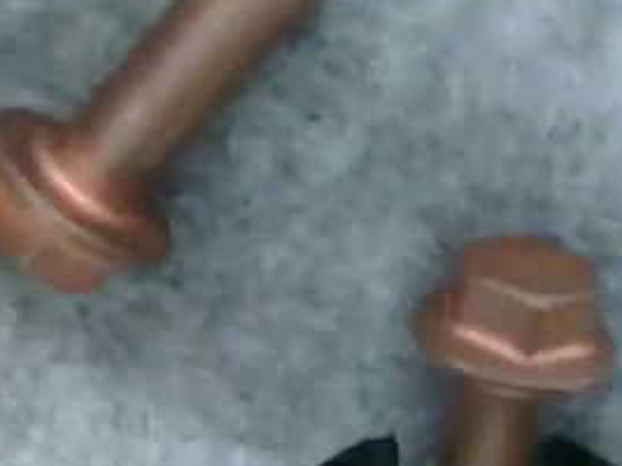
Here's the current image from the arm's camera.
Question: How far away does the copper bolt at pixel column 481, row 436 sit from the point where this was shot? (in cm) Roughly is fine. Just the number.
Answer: 10

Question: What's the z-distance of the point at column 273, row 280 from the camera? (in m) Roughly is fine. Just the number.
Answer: 0.12

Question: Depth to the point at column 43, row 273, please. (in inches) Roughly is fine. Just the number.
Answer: 4

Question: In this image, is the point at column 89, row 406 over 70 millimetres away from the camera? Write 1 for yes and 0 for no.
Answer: 1

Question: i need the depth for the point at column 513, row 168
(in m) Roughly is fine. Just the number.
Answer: 0.11

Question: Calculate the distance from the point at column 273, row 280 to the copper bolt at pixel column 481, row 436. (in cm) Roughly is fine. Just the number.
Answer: 3

